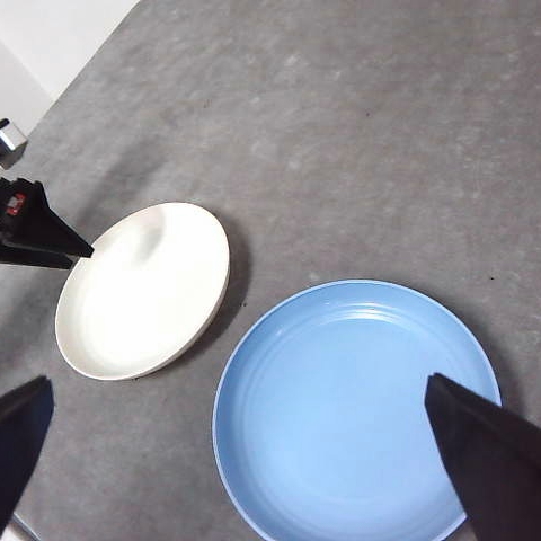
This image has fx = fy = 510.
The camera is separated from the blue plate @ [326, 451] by 35.9 centimetres.
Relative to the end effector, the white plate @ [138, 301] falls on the left.
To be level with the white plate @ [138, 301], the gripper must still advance 36.8 centimetres.
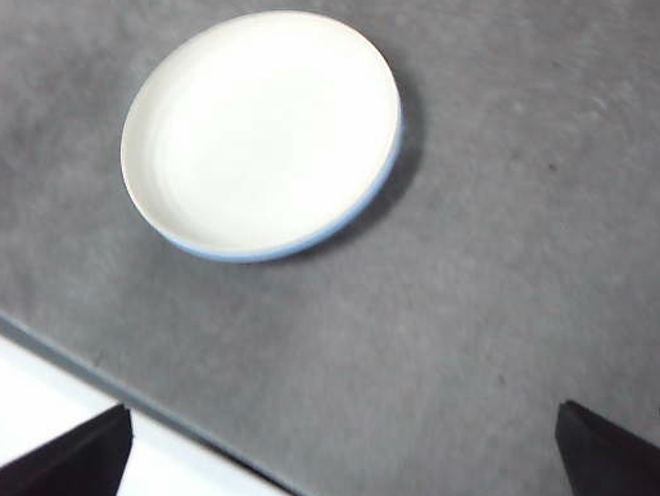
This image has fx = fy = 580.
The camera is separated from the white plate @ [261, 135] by 43.5 centimetres.
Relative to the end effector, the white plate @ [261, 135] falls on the left.
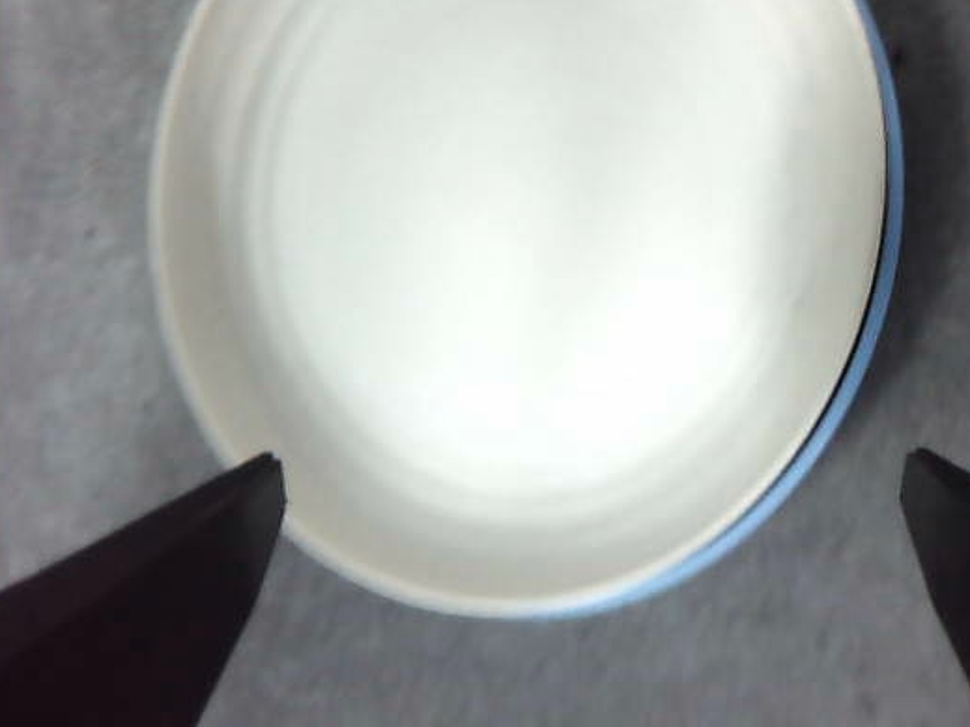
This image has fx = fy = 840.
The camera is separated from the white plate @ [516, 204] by 23.6 centimetres.
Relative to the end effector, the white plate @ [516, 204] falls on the left.
